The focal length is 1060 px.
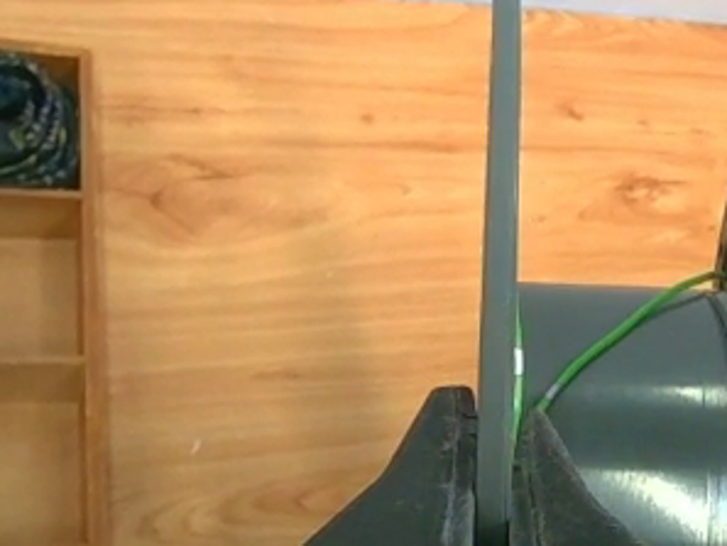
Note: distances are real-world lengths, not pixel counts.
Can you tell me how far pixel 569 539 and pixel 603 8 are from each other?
0.73m

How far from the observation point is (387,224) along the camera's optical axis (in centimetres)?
62.7

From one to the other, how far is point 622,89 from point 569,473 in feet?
2.19

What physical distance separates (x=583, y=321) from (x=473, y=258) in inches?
18.25

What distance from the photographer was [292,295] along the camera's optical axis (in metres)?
0.59

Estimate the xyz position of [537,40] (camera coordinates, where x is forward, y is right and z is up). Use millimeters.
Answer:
(736, 124, 163)

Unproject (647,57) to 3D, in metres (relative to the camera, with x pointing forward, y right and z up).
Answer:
(0.762, 0.211, 0.159)

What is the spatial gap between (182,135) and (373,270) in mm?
131

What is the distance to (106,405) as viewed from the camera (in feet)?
1.74

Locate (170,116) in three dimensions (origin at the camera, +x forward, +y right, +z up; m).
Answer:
(0.618, -0.106, 0.088)

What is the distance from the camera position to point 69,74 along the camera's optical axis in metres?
0.57

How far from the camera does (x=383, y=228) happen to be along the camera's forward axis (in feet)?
2.05

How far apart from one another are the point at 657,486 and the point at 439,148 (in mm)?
521

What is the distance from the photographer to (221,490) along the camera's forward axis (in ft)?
1.73

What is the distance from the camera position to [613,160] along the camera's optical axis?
70.4 cm

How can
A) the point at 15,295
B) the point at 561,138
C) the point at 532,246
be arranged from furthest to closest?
the point at 561,138
the point at 532,246
the point at 15,295

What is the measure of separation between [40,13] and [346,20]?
0.604 ft

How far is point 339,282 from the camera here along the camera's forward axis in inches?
23.60

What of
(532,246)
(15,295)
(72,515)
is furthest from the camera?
(532,246)

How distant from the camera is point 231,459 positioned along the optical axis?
53.5 cm

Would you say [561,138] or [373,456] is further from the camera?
[561,138]

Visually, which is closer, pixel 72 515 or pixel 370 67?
pixel 72 515
